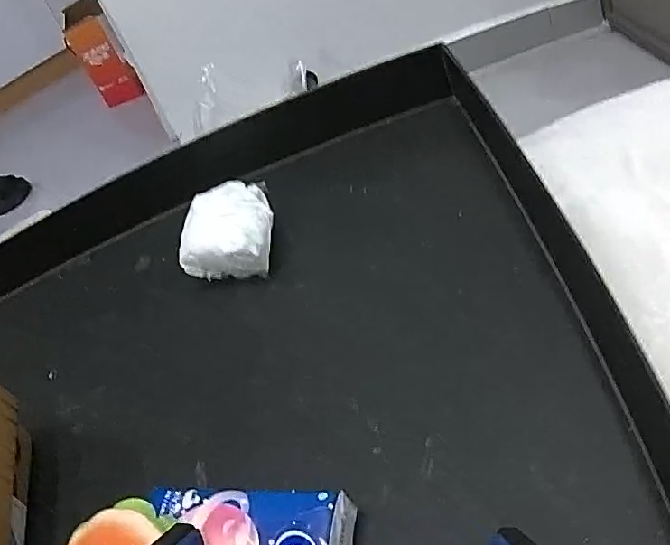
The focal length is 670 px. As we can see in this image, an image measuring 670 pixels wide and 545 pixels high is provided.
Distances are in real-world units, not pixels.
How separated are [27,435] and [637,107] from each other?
0.319 metres

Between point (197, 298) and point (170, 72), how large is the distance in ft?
2.884

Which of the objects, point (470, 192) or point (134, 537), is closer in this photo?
point (134, 537)

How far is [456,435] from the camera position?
0.698ft

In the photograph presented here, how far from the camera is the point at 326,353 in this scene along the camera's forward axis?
0.254 metres

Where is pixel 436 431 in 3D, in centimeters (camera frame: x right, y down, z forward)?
(3.4, 5.2, 21.6)

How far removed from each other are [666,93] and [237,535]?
27.7cm

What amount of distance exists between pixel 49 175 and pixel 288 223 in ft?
4.576

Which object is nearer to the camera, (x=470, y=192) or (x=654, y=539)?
(x=654, y=539)

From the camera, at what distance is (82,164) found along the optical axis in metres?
1.492

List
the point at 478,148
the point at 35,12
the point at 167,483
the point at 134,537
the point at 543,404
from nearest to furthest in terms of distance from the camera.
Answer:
1. the point at 134,537
2. the point at 543,404
3. the point at 167,483
4. the point at 478,148
5. the point at 35,12

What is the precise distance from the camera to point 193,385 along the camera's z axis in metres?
0.267

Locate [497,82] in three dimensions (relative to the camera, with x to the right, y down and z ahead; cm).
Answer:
(29.2, -35.5, 118.3)

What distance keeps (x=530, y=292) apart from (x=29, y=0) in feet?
6.985

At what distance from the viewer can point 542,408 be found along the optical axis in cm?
20.9

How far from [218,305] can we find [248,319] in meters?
0.020

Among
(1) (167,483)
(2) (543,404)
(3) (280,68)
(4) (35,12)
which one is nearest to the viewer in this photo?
(2) (543,404)

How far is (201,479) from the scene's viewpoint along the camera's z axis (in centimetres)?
23.4

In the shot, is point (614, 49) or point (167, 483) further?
point (614, 49)

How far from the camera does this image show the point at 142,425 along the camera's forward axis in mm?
261

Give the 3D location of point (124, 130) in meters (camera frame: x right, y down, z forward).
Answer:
(-0.496, -0.347, 1.529)

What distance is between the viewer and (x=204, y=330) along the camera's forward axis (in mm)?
285

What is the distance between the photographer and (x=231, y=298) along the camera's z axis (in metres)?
0.291
